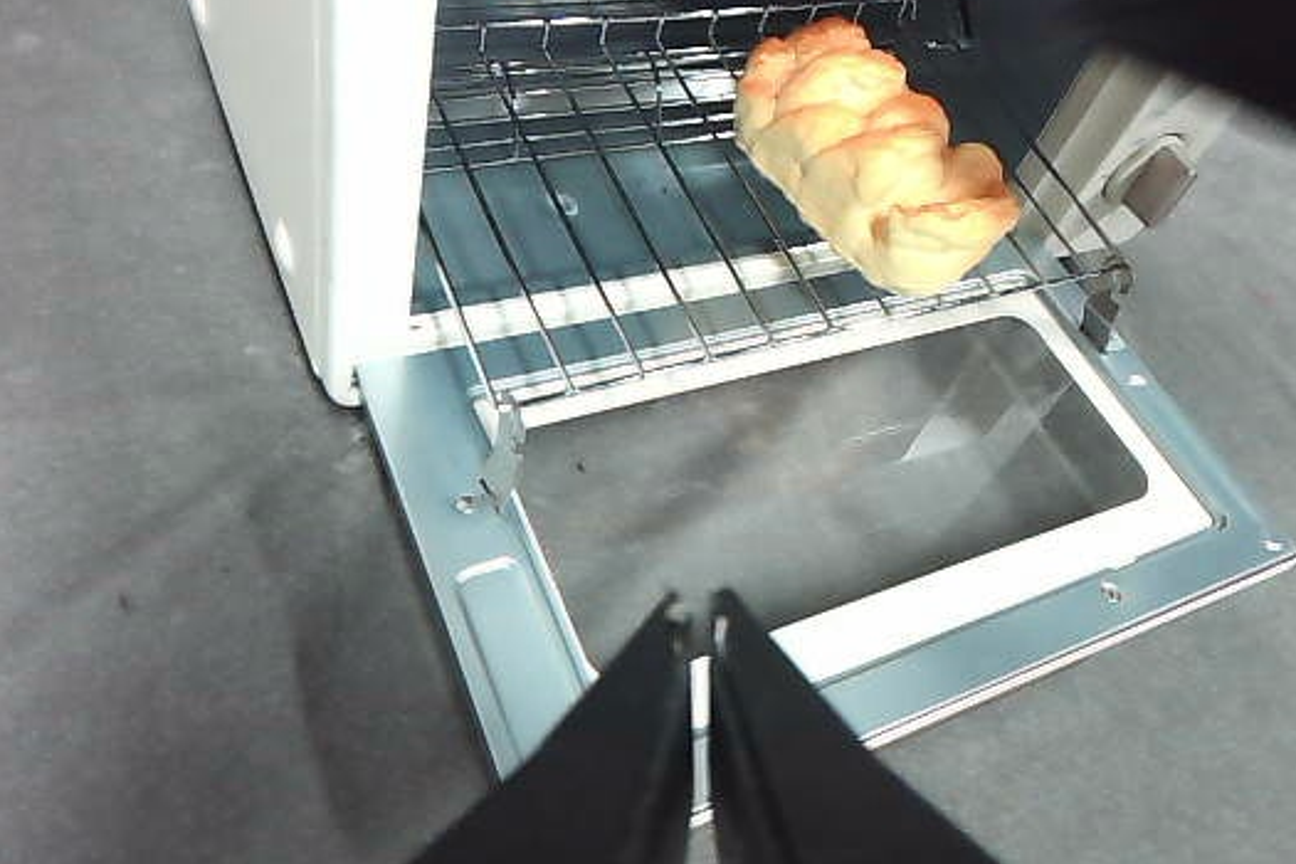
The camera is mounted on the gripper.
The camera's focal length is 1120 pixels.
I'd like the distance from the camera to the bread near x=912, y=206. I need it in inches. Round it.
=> 14 inches
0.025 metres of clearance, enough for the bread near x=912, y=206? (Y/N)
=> N
